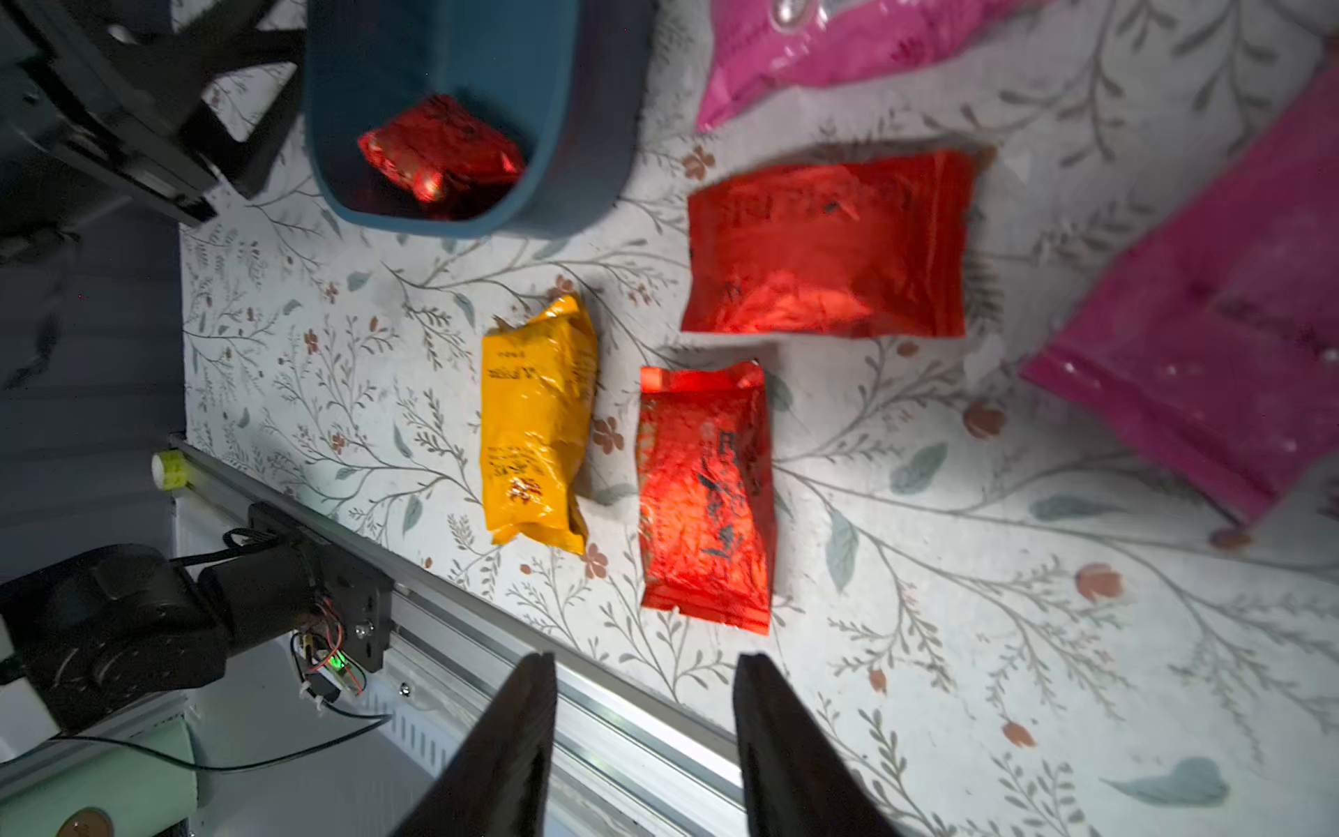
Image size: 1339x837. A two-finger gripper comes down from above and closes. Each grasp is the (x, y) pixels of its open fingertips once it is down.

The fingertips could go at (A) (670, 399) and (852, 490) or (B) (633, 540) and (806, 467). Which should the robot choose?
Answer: B

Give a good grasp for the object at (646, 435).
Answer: [[635, 476], [803, 497]]

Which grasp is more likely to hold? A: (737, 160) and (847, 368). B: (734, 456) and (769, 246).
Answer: A

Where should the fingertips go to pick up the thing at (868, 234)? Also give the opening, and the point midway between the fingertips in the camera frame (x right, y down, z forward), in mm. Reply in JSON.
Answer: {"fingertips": [[801, 365], [817, 148]], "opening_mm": 76, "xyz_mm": [61, -54, 179]}

